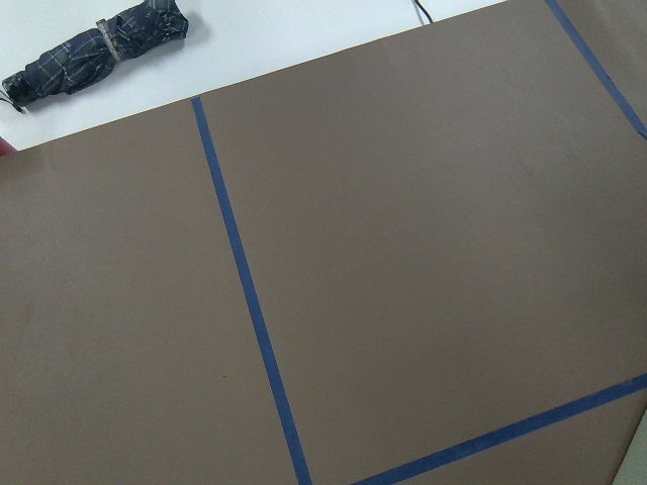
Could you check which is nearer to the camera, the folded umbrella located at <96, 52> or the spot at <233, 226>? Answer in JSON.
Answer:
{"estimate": "spot at <233, 226>"}
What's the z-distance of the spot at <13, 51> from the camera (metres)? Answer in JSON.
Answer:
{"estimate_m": 0.654}
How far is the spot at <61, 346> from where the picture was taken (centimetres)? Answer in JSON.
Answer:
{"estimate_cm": 40.7}
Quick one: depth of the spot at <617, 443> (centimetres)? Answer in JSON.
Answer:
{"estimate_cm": 35.7}
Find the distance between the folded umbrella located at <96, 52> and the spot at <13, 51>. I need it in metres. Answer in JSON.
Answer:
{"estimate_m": 0.156}
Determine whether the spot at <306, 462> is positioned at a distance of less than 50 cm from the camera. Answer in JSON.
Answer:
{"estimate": true}
